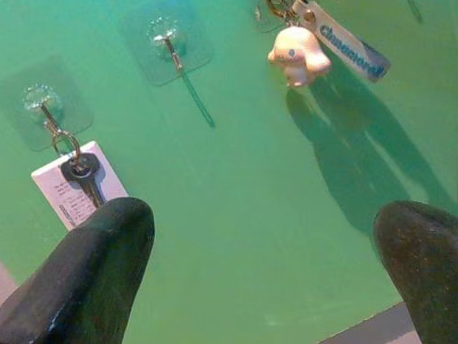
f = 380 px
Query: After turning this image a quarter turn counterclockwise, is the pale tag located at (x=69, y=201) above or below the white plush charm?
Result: Below.
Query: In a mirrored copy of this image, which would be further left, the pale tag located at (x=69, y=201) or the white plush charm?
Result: The white plush charm.
